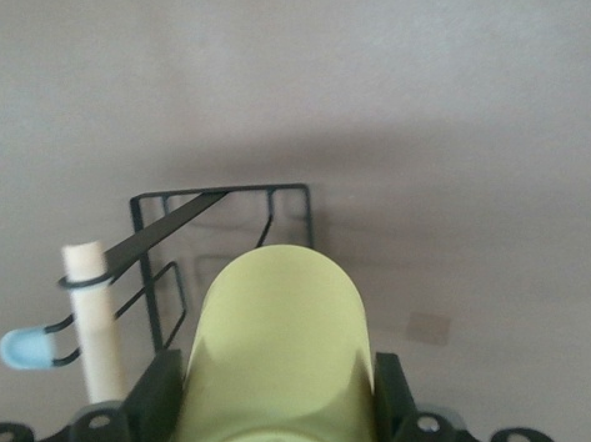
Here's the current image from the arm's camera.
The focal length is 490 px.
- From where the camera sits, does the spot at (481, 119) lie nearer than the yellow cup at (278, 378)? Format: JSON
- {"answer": false}
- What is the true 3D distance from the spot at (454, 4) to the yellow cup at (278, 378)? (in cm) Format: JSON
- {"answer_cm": 26.8}
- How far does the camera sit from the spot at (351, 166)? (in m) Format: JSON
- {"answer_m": 0.334}
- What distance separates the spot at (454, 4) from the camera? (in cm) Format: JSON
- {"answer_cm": 29.7}
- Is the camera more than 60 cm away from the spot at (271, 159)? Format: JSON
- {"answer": false}
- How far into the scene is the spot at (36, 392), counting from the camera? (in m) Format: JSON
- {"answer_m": 0.426}
